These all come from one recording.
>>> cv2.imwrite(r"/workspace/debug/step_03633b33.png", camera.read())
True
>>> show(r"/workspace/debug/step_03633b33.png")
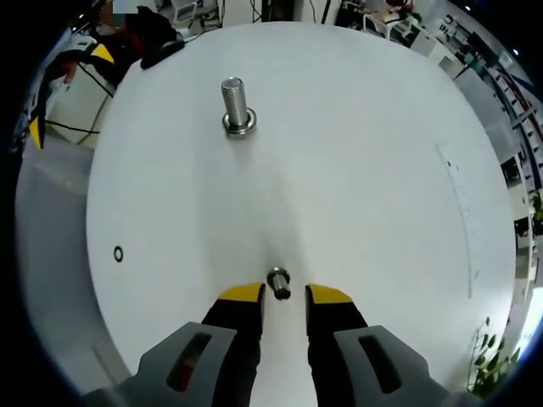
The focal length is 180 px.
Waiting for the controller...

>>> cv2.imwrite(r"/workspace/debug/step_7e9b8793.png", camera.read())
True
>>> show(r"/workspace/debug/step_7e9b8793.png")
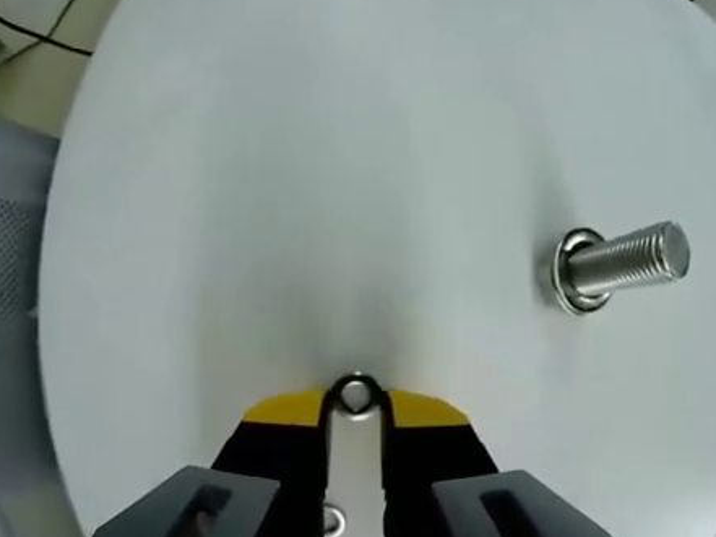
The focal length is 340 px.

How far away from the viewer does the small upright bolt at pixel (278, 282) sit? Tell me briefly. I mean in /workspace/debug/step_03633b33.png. Depth: 5.3 inches.
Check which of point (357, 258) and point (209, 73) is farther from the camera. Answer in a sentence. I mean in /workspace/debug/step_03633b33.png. Point (209, 73) is deeper.
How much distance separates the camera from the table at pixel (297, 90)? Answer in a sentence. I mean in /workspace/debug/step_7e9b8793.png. It's roughly 5.6 inches from the lens.
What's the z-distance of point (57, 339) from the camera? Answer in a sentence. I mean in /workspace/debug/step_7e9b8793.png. Its depth is about 4.8 inches.
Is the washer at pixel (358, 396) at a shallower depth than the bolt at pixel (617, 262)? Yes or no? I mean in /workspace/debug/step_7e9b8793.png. no
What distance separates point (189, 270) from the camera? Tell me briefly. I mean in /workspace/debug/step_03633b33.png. Around 5.9 inches.
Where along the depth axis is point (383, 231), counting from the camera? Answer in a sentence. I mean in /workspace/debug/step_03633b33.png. The camera is 6.6 inches from point (383, 231).
